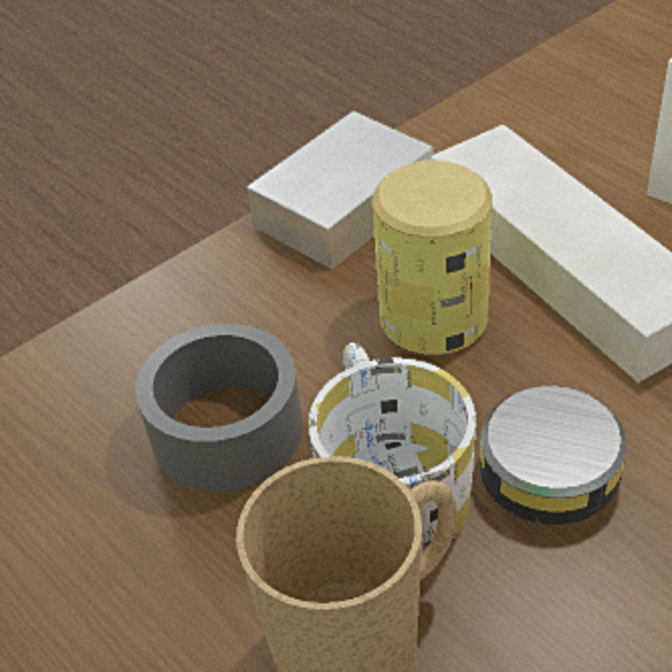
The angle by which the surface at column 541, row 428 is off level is 0 deg.
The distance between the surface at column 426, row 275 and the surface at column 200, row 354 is 15 cm.
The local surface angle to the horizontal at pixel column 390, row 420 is 88 deg.
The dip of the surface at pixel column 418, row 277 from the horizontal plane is 90 deg.
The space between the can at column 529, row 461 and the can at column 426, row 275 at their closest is 7 cm.
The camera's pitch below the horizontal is 45 deg.
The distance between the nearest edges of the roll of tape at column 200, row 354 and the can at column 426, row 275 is 8 cm.
